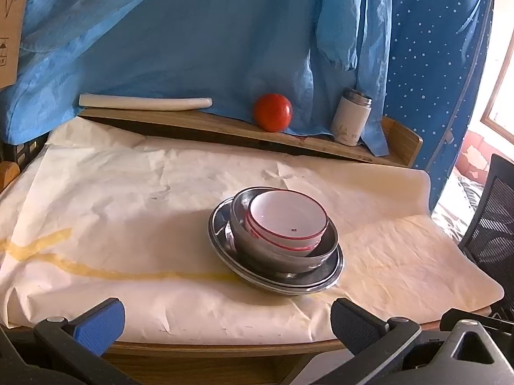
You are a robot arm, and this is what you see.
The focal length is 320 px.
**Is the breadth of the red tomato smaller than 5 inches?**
yes

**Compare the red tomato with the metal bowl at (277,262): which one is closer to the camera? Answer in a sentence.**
From the camera's viewpoint, the closer of the red tomato and the metal bowl at (277,262) is the metal bowl.

